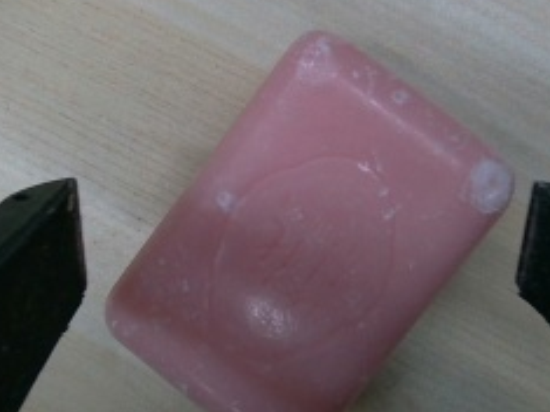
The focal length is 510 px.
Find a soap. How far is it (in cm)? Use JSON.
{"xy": [340, 207], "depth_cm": 9.5}
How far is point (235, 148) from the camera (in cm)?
9.8
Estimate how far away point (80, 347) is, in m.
0.134
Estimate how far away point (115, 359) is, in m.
0.133
